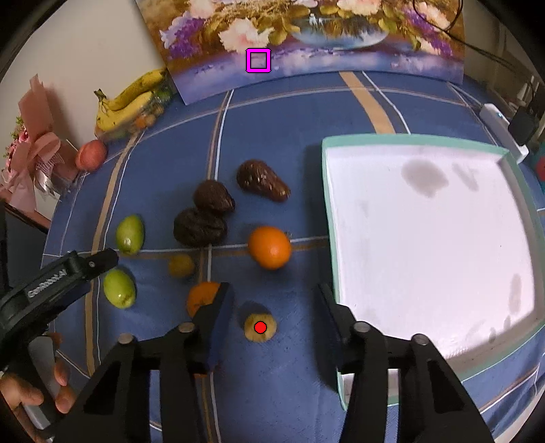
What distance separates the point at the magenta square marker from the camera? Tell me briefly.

I'd say 0.263m.

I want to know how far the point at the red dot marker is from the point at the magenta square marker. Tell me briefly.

Just about 0.384m.

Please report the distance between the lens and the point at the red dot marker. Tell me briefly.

About 0.146m from the camera.

